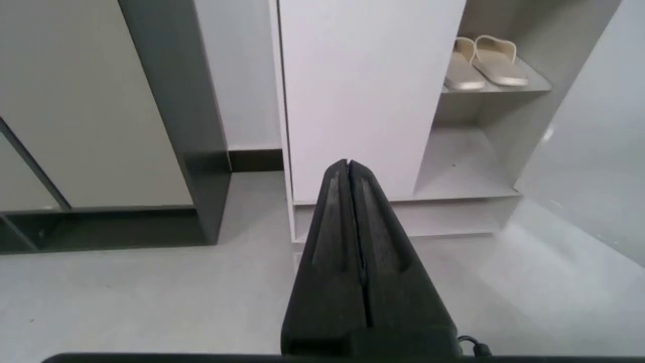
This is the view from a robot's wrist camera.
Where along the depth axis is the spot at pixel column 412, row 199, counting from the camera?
69 centimetres
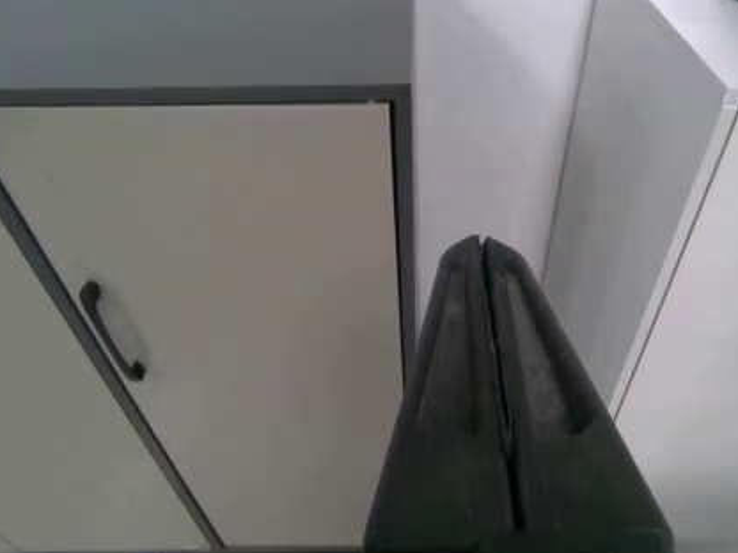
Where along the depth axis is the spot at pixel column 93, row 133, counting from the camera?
34 centimetres
